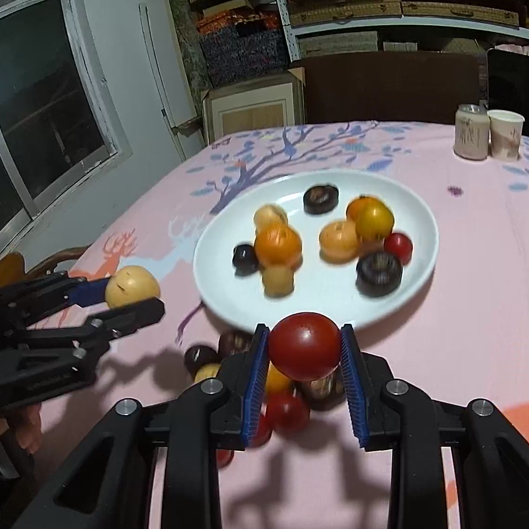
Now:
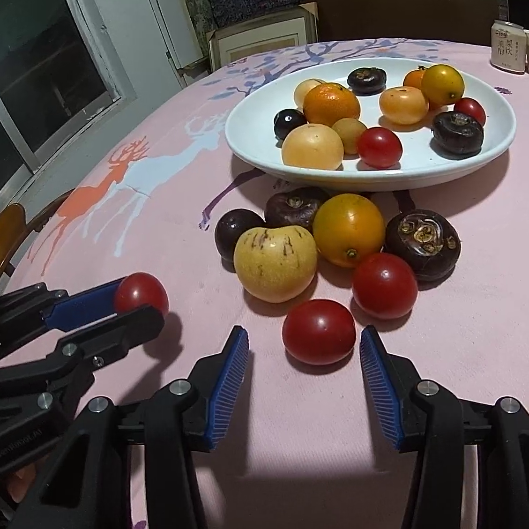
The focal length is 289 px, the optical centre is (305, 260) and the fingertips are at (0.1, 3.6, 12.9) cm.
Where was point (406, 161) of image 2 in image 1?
[331, 304]
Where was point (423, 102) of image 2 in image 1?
[356, 239]
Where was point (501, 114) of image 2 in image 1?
[429, 243]
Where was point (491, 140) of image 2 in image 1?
[415, 267]
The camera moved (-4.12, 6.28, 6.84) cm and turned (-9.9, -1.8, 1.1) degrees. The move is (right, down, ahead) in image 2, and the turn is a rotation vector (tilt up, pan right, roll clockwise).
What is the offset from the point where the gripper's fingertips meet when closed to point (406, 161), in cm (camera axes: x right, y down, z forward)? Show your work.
Match in image 1: (331, 304)
Lens distortion: too large to triangulate
Depth ≈ 19.1 cm
Right of the camera ≈ 7.3 cm
Down from the camera ≈ -7.1 cm
From the fingertips = (right, down, depth) - fingertips = (7.3, -7.1, 19.1) - (0.1, 3.6, 12.9) = (7.2, -10.7, 6.2) cm
Between the fingers? no
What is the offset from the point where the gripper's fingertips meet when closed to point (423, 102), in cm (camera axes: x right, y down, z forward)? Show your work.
Match in image 1: (356, 239)
Lens distortion: too large to triangulate
Depth ≈ 20.0 cm
Right of the camera ≈ 9.8 cm
Down from the camera ≈ -13.1 cm
From the fingertips = (right, down, depth) - fingertips = (9.8, -13.1, 20.0) - (0.1, 3.6, 12.9) = (9.7, -16.7, 7.1) cm
Between the fingers? no
